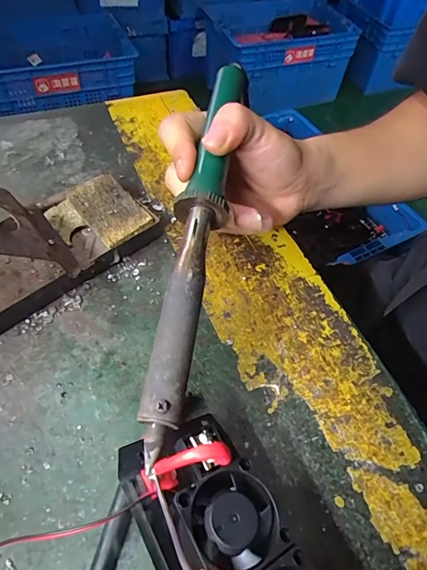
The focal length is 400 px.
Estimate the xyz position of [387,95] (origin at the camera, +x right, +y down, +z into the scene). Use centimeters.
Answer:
(84.7, -91.9, 191.8)

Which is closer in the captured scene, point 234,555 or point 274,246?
point 234,555

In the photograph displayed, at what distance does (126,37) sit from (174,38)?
216mm

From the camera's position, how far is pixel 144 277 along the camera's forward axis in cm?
29.1

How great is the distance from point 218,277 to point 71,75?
1.287m

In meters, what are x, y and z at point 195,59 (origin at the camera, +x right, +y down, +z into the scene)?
(-0.075, -0.946, 1.672)

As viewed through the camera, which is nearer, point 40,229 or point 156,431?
point 156,431

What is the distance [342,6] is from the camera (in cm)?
180.3

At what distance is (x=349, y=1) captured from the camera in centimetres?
180.5

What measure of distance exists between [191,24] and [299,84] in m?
0.516

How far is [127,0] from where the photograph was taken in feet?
4.903

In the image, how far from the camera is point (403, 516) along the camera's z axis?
203mm

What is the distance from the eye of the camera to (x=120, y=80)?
137.3 cm

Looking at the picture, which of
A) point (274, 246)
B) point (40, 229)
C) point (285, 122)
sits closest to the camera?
point (40, 229)

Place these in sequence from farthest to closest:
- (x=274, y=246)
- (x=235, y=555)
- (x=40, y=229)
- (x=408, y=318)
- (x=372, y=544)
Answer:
(x=408, y=318)
(x=274, y=246)
(x=40, y=229)
(x=372, y=544)
(x=235, y=555)

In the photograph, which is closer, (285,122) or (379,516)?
(379,516)

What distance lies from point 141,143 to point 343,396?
0.289 metres

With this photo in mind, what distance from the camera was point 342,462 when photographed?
21.9 cm

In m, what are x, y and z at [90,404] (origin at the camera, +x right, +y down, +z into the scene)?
(-0.071, 0.068, 0.232)

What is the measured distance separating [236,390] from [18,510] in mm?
127

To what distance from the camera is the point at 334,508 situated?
20.6 cm

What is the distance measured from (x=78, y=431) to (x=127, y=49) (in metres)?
1.398

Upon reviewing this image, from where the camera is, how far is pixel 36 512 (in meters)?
0.200
